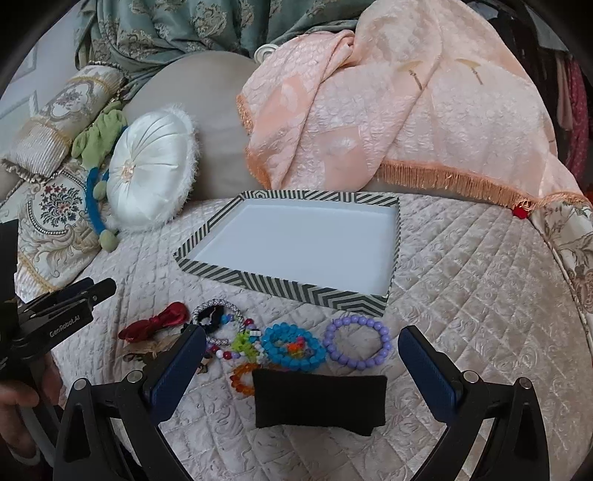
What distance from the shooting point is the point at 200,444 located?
14.9 centimetres

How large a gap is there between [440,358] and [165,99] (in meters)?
0.852

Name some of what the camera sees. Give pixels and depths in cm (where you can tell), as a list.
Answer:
- orange bead bracelet (242, 379)
- blue bead bracelet (292, 346)
- quilted bedspread (463, 296): 23.0 cm
- black pouch (318, 402): 15.3 cm
- striped tray (281, 287): 26.6 cm
- rhinestone bangle (218, 313)

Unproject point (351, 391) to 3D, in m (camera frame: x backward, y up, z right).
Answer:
(-0.156, -0.101, 0.041)

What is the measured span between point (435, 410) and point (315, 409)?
112 millimetres

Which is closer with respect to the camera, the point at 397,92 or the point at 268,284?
the point at 268,284

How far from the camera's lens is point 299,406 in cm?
15.3

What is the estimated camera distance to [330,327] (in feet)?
0.768

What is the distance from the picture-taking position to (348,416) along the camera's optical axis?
0.144 m

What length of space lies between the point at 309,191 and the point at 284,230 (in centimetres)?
9.7

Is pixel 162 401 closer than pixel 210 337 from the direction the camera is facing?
Yes

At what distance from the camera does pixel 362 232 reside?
35.4cm

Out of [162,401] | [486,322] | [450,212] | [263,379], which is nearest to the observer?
[162,401]

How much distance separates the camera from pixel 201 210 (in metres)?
0.560

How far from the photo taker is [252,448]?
14.6 cm

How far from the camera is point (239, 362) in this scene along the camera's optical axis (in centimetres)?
21.9

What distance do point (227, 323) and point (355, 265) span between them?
0.600 feet

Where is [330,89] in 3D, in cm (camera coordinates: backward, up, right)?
(-38.7, 37.6, 6.8)
